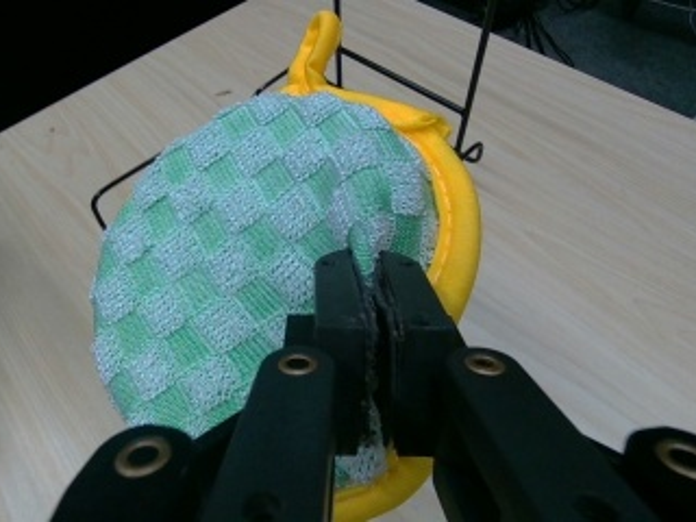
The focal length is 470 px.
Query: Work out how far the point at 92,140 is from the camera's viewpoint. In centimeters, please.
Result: roughly 38.2 cm
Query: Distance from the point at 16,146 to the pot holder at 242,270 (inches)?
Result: roughly 15.5 in
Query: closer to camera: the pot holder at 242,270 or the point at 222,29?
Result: the pot holder at 242,270
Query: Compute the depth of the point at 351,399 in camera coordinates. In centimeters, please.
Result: roughly 7.8 cm
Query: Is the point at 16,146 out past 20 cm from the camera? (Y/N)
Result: Y
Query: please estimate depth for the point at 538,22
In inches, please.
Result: roughly 56.6 in
